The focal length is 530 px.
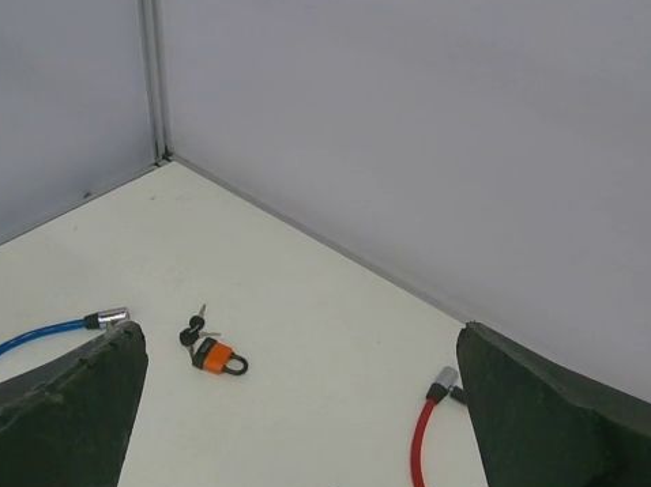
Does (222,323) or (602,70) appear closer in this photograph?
(602,70)

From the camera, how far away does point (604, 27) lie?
0.590m

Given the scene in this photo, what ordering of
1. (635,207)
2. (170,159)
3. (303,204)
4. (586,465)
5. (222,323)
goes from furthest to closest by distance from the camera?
(170,159), (303,204), (222,323), (635,207), (586,465)

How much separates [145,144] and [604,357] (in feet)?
3.105

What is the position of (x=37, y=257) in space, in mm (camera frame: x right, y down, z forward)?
(-470, 23, 844)

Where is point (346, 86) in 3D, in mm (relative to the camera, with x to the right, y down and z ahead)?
(31, -237, 814)

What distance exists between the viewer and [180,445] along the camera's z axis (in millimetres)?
631

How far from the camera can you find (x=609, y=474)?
76 millimetres

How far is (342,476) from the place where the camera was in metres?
0.627

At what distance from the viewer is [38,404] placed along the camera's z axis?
0.085 meters

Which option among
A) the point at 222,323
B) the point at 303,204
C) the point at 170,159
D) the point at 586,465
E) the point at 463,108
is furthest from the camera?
the point at 170,159

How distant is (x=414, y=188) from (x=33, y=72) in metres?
0.644

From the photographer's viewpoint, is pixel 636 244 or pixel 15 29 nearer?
pixel 636 244

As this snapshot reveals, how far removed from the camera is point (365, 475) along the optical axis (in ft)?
2.075

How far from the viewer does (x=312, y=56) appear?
0.825 metres

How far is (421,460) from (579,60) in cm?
51.1

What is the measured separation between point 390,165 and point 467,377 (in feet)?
2.348

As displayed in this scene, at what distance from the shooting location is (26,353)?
0.704m

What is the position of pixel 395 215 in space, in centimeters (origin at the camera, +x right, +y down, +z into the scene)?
(11.4, -4.5, 87.4)

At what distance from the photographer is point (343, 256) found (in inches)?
37.33

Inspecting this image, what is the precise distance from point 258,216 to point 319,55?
0.317m

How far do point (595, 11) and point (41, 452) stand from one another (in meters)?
0.670

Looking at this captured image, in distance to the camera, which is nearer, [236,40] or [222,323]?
[222,323]
